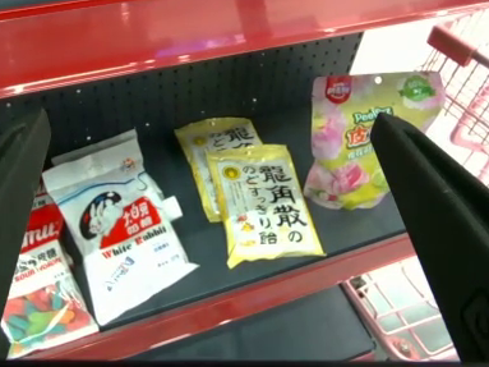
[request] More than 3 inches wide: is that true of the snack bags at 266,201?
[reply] Yes
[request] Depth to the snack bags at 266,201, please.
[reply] 22.8 inches
